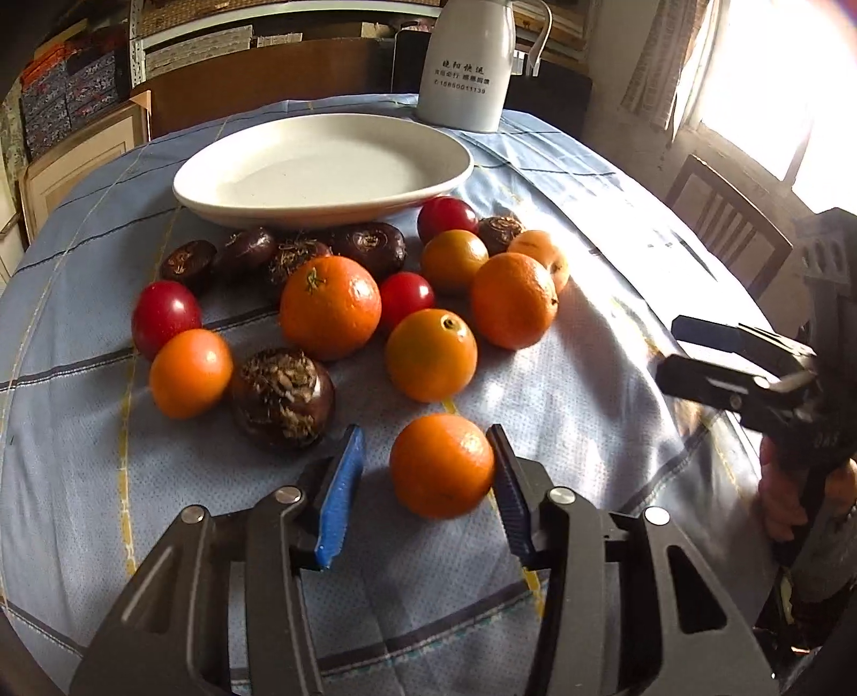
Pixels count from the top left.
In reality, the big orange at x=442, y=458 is 3.2 centimeters wide.
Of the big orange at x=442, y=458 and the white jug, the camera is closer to the big orange.
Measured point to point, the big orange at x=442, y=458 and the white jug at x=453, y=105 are 50.0 centimeters apart.
